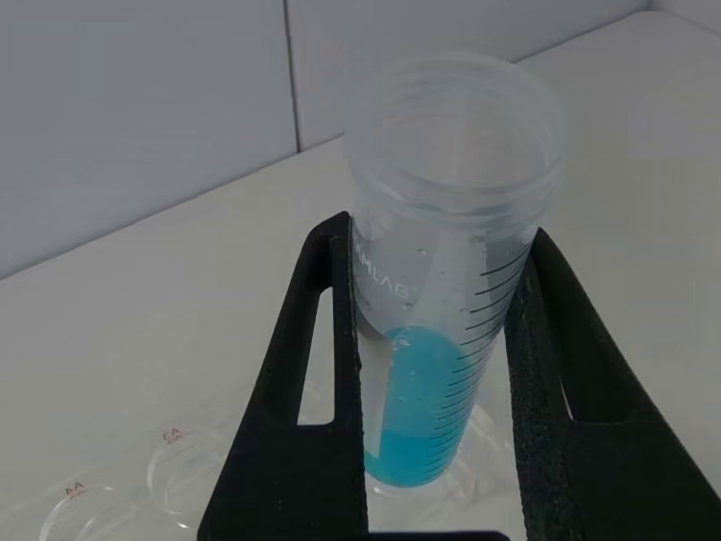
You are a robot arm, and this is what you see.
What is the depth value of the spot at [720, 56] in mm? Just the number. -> 557
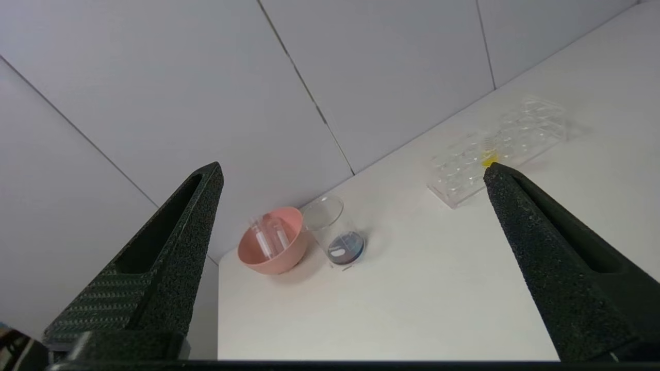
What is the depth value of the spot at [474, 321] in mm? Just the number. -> 429
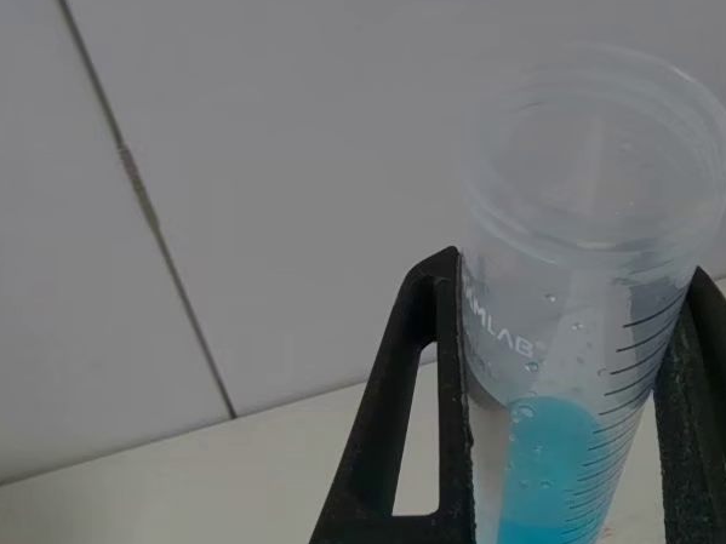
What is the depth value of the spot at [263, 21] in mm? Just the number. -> 366
